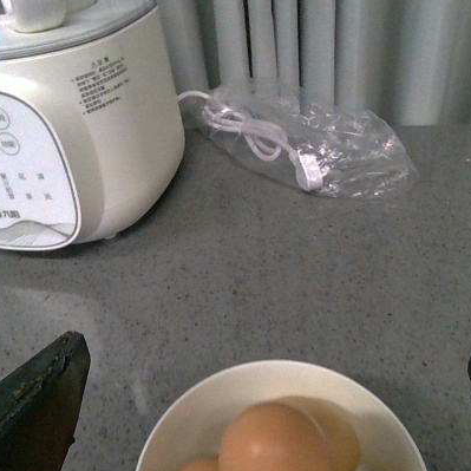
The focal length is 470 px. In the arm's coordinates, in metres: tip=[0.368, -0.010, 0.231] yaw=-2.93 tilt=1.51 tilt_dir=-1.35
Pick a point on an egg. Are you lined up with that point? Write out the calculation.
Egg: pixel (274, 462)
Spot straight below the gripper: below the image
Offset right in the image ≈ -0.004 m
Offset up in the image ≈ 0.022 m
Image right, in the arm's axes = (cos(yaw), sin(yaw)) = (cos(-2.93), sin(-2.93)) = (-0.978, -0.210)
Image up, in the arm's axes = (-sin(yaw), cos(yaw)) = (0.210, -0.978)
Move = offset right · image right + offset up · image up = -0.004 · (-0.978, -0.210) + 0.022 · (0.210, -0.978) = (0.009, -0.021) m
Target = tip + move = (0.368, -0.010) + (0.009, -0.021) = (0.377, -0.031) m
Distance to move = √(0.009² + (-0.021)²) = 0.023 m
Lined up (within 0.02 m)? 0.023 ≥ 0.02, so no
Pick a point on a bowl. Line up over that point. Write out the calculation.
Bowl: pixel (198, 396)
Spot straight below the gripper: below the image
Offset right in the image ≈ -0.039 m
Offset up in the image ≈ 0.075 m
Image right, in the arm's axes = (cos(yaw), sin(yaw)) = (cos(-2.93), sin(-2.93)) = (-0.978, -0.210)
Image up, in the arm's axes = (-sin(yaw), cos(yaw)) = (0.210, -0.978)
Move = offset right · image right + offset up · image up = -0.039 · (-0.978, -0.210) + 0.075 · (0.210, -0.978) = (0.054, -0.065) m
Target = tip + move = (0.368, -0.010) + (0.054, -0.065) = (0.422, -0.075) m
Distance to move = √(0.054² + (-0.065)²) = 0.085 m
Lined up already (within 0.02 m)? 0.085 ≥ 0.02, so no
